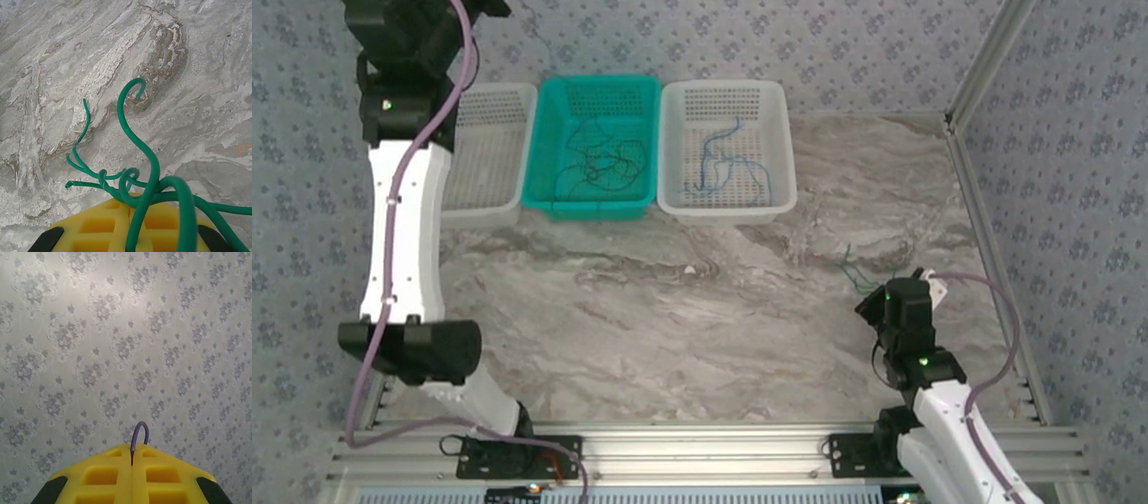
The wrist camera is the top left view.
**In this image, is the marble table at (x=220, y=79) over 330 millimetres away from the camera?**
no

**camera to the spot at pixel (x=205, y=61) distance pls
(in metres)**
0.18

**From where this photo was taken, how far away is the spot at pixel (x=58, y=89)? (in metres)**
0.27

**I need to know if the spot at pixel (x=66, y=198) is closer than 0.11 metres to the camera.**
no

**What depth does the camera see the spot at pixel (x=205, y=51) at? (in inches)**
7

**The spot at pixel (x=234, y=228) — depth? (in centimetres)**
13

